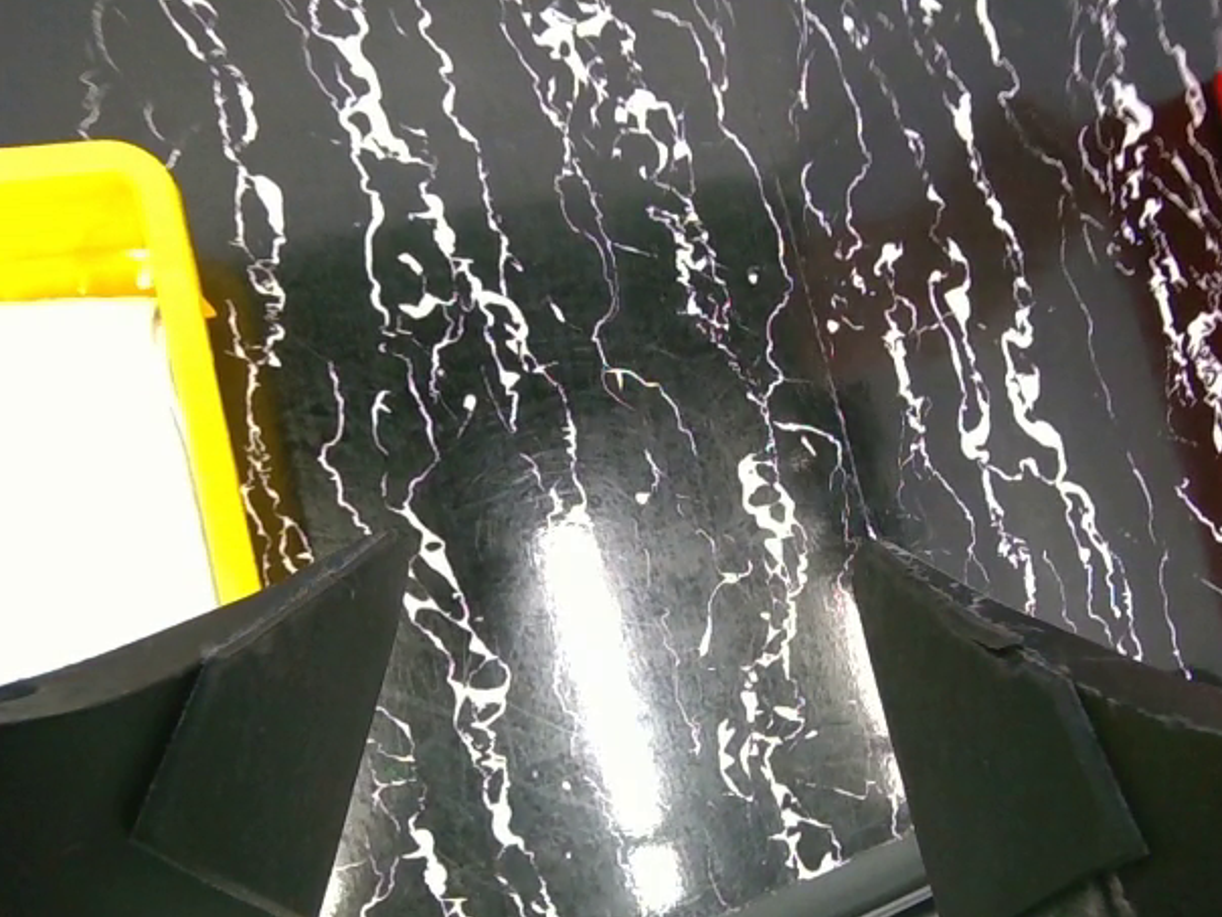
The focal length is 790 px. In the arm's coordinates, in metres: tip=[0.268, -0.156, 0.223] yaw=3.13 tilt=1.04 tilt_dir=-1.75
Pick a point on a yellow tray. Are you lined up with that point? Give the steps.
Yellow tray: pixel (83, 213)
Going straight down, the gripper lands at: (503, 576)
Offset right in the image ≈ -0.162 m
Offset up in the image ≈ 0.128 m
Image right, in the arm's axes = (cos(yaw), sin(yaw)) = (cos(3.13), sin(3.13)) = (-1.000, 0.012)
Image up, in the arm's axes = (-sin(yaw), cos(yaw)) = (-0.012, -1.000)
Move = offset right · image right + offset up · image up = -0.162 · (-1.000, 0.012) + 0.128 · (-0.012, -1.000) = (0.160, -0.130) m
Target = tip + move = (0.268, -0.156) + (0.160, -0.130) = (0.428, -0.286) m
Distance to move = √(0.160² + (-0.130)²) = 0.206 m
Lined up (within 0.02 m)? 0.206 ≥ 0.02, so no
